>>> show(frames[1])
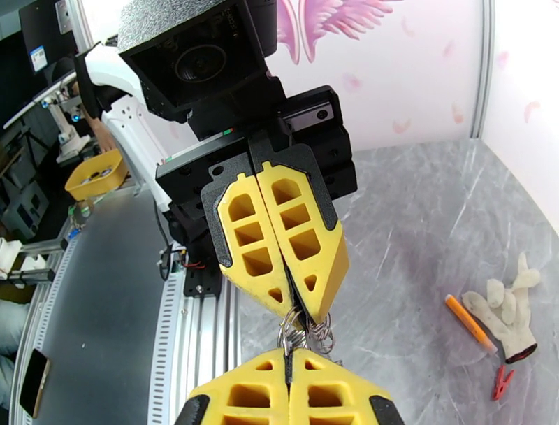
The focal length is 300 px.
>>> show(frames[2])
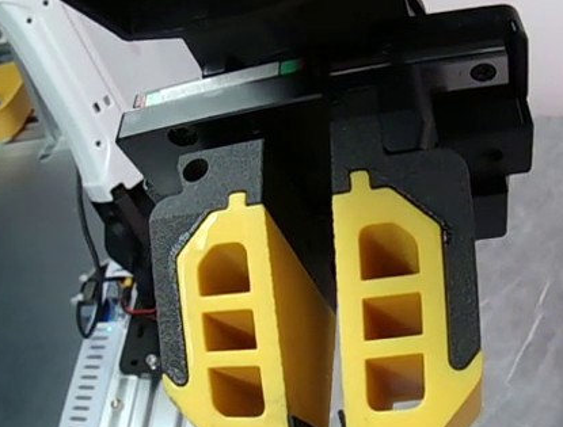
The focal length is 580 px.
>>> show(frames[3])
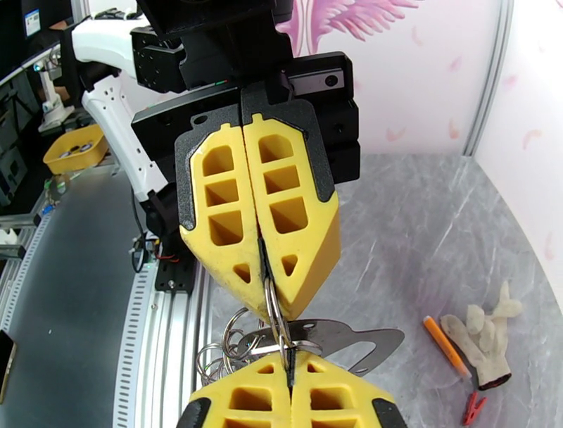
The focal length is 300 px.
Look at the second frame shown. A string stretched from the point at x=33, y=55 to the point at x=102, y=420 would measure 30.1 centimeters.
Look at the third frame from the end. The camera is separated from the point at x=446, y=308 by 40.1 centimeters.
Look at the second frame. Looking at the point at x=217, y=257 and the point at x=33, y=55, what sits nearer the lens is the point at x=217, y=257.
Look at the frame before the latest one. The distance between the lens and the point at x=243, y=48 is 13.1 centimeters.
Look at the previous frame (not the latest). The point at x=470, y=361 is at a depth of 9.2 centimeters.
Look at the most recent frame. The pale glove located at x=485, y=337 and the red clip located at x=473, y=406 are 11.5 centimeters apart.
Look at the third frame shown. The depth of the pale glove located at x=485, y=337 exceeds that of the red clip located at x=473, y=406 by 6.1 centimeters.
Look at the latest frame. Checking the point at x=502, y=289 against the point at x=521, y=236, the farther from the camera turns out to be the point at x=521, y=236.
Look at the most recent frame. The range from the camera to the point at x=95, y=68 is 29.0 centimeters.
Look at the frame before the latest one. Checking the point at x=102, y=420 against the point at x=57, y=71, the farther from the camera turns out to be the point at x=102, y=420.
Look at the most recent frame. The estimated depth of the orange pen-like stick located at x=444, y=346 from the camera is 37.4 centimeters.
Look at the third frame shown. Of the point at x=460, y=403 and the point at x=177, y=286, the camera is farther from the point at x=177, y=286.
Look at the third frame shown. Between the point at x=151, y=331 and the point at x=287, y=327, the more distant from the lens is the point at x=151, y=331.
